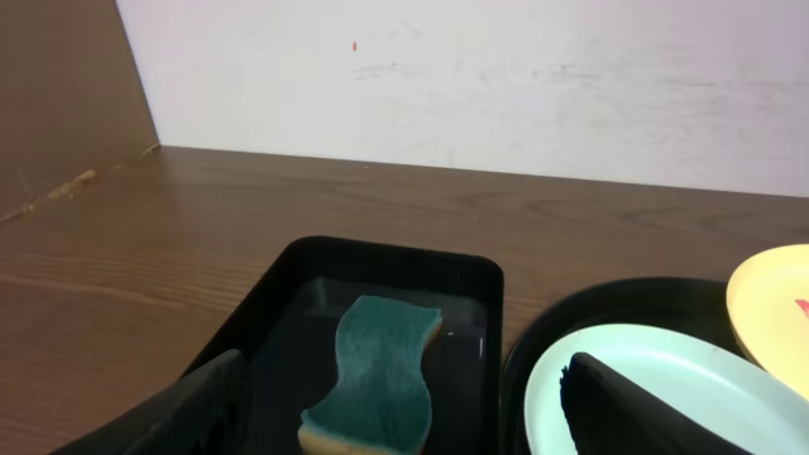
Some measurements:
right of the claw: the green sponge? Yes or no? no
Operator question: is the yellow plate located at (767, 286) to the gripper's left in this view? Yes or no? no
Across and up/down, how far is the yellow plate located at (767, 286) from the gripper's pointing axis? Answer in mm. It's 294 mm right and 116 mm down in the gripper's frame.
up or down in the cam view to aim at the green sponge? Should be down.
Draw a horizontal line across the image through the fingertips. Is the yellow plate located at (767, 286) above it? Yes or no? Yes.
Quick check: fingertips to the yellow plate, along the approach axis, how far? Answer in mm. 206 mm in the pointing direction.
